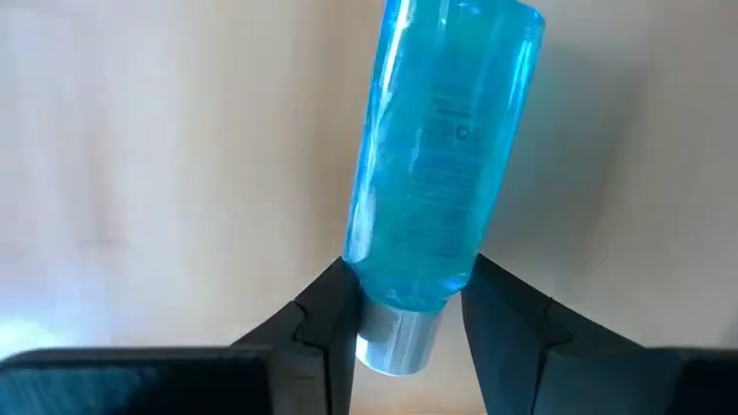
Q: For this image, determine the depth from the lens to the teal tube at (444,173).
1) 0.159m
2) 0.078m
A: 2
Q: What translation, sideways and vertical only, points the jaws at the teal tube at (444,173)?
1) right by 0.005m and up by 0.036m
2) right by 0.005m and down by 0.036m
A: 1
